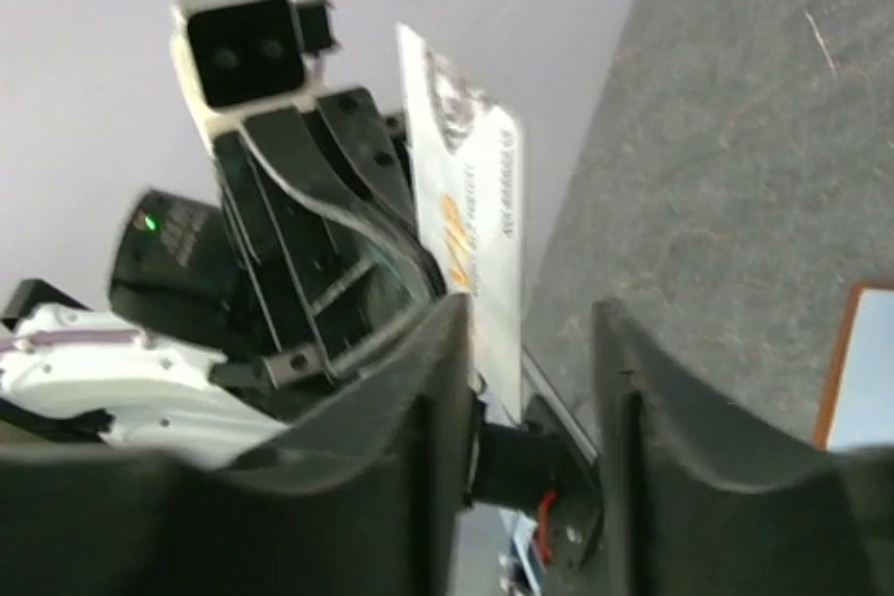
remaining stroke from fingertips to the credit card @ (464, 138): 3 centimetres.
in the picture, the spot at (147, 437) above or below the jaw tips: Below.
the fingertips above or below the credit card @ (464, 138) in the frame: Below.
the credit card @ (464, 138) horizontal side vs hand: Left.
